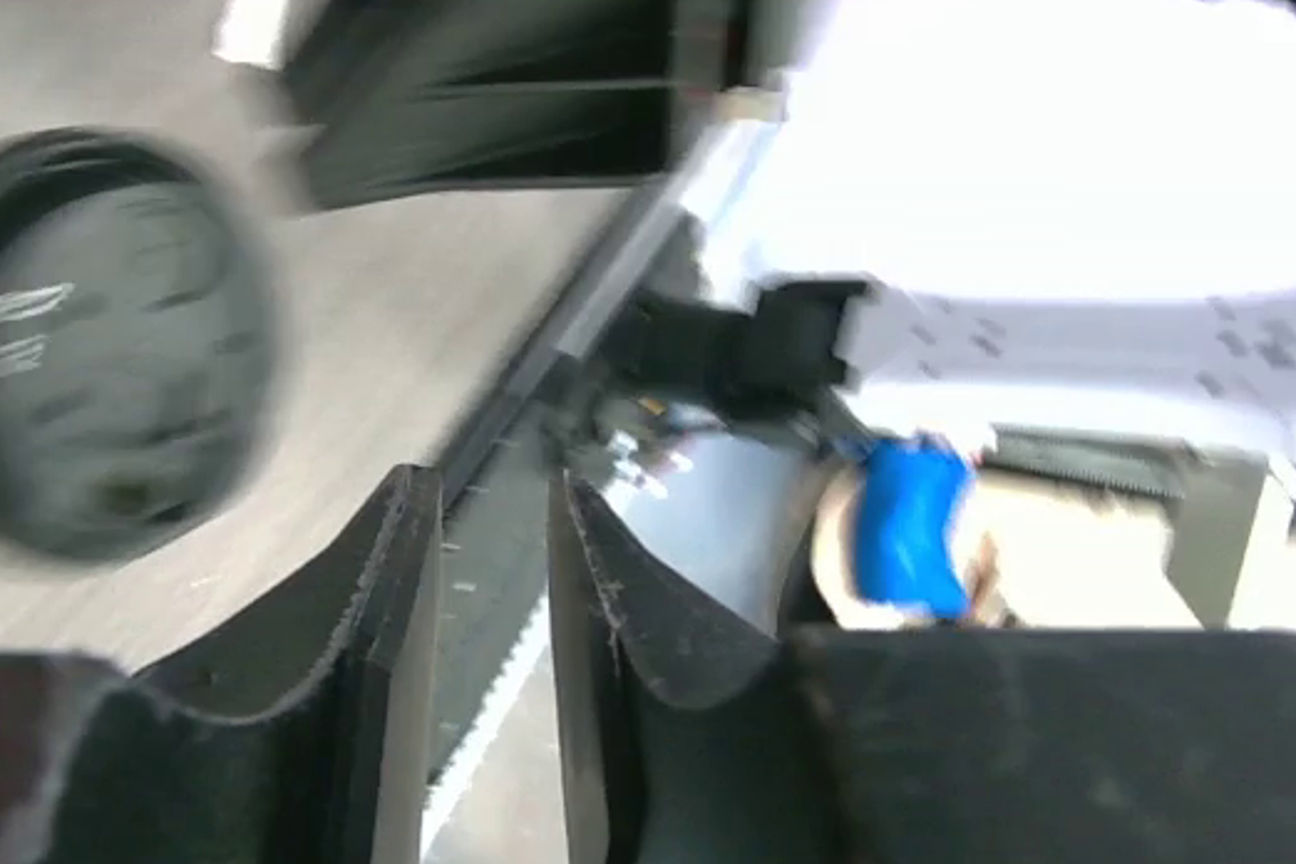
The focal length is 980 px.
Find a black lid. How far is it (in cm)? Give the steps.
Pixel: (80, 324)
Opposite edges: (38, 549), (126, 138)
Apparent size = sqrt((126 - 38)^2 + (549 - 138)^2) = 420 px
True size: about 7.7 cm
Distance = focal length * true size / apparent size = 980 * 7.7 / 420 = 18.0 cm
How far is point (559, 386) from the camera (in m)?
0.525
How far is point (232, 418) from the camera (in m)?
0.206
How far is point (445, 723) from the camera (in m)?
0.483
